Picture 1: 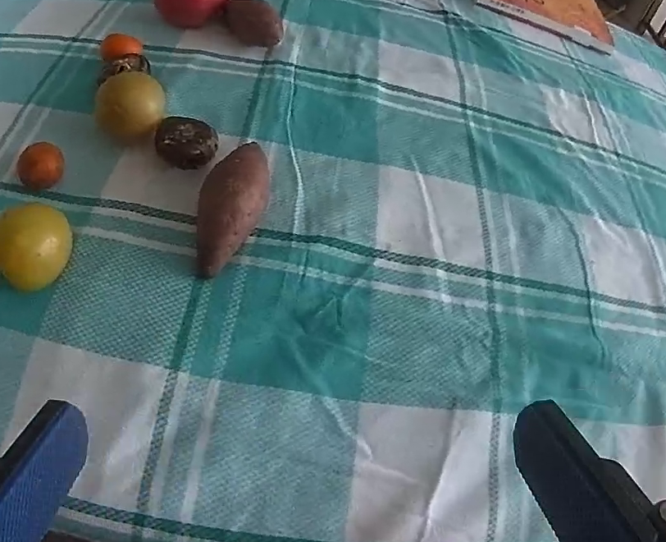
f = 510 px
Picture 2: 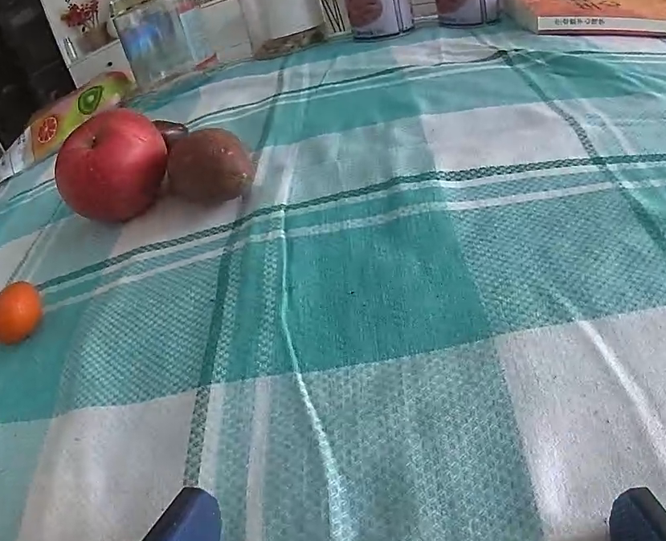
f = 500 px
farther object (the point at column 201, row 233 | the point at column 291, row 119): the point at column 291, row 119
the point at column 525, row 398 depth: 13 cm
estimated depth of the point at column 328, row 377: 15 cm
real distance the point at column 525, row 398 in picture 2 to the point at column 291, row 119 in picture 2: 25 cm
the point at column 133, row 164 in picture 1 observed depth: 31 cm
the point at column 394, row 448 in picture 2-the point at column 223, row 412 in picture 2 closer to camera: the point at column 394, row 448 in picture 2
